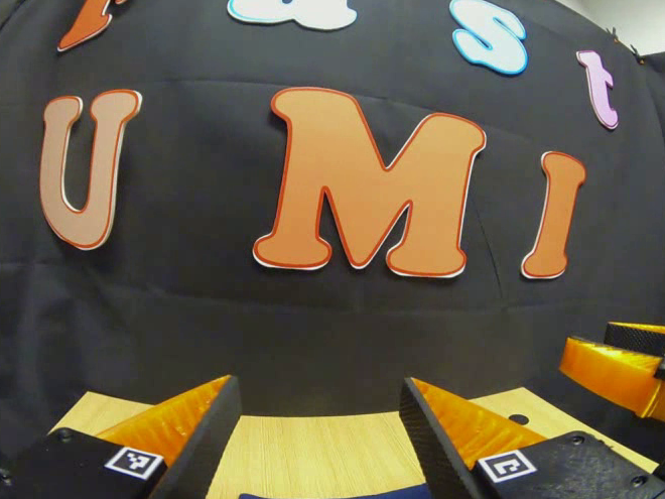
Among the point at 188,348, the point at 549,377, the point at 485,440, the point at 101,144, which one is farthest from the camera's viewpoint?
the point at 549,377

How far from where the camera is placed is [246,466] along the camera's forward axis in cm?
46.0

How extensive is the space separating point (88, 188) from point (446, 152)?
629 mm

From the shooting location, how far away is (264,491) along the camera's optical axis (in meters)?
0.39

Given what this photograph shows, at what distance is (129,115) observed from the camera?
1.318 ft

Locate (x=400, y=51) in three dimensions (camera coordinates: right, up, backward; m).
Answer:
(0.123, 0.400, -0.467)

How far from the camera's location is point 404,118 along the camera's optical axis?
496 mm

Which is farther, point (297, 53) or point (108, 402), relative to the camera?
point (108, 402)

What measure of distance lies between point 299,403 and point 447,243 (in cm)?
47.9

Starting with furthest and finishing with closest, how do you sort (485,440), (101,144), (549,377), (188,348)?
(549,377), (188,348), (101,144), (485,440)

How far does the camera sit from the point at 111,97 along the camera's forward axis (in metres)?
0.39

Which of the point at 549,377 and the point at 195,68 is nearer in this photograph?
the point at 195,68

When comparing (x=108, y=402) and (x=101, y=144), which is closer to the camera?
(x=101, y=144)

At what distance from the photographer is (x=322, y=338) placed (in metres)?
0.58

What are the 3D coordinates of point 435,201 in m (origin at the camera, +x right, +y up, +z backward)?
(0.178, 0.095, -0.530)

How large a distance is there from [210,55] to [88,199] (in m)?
0.34

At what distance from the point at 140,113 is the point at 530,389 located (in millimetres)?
1216

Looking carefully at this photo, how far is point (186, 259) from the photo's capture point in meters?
0.50

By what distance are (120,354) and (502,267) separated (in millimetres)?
816

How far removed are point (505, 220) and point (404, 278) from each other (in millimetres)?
250

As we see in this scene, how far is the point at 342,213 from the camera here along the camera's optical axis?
0.51m

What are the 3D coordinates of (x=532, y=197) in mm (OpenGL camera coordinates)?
(423, 126, -581)

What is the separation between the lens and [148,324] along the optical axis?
1.692 feet
